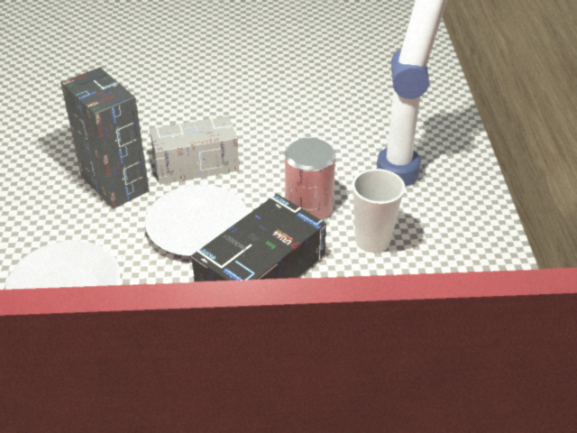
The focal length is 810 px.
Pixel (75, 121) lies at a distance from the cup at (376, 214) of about 461 millimetres.
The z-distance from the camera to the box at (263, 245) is 1082 millimetres.
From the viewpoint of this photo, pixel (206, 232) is 1187 millimetres away.
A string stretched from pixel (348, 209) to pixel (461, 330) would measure 740 millimetres.
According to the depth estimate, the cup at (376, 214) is 1099 millimetres from the camera.
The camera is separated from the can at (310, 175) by 1138 millimetres.
